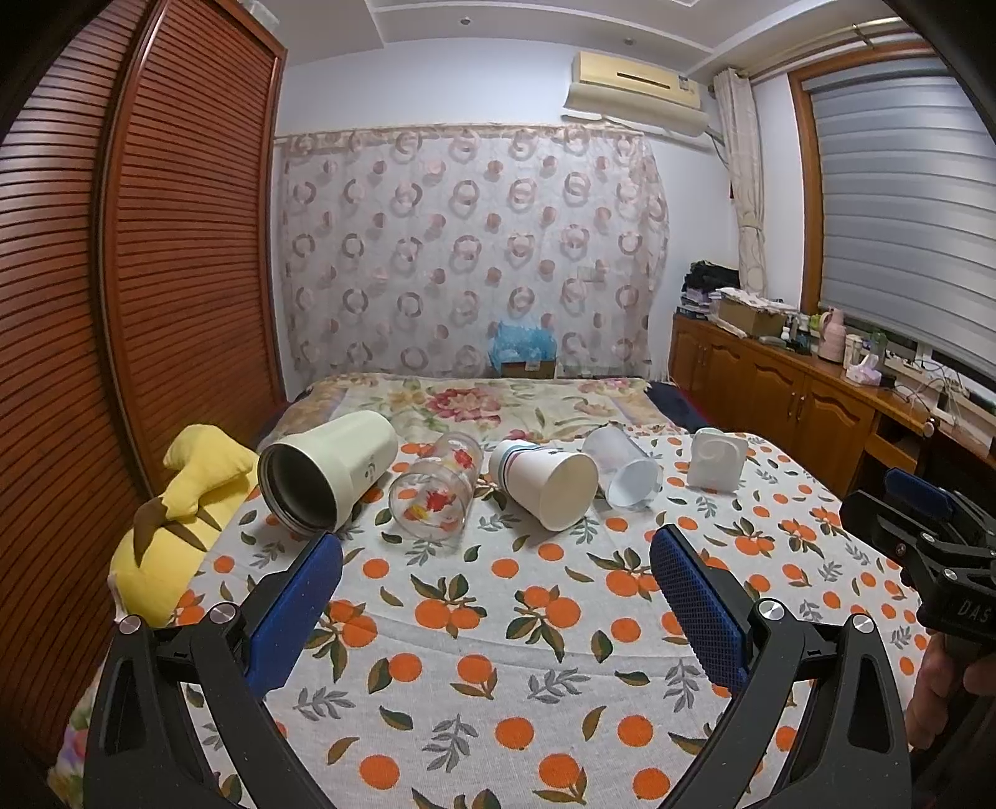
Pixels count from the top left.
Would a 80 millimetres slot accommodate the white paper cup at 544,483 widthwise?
Yes
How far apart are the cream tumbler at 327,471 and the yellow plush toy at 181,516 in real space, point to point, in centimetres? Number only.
35.0
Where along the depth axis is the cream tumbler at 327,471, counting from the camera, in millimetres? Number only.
271
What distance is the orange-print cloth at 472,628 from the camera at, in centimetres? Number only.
22.7
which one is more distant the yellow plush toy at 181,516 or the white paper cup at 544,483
yellow plush toy
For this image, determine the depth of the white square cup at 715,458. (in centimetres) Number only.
36.7
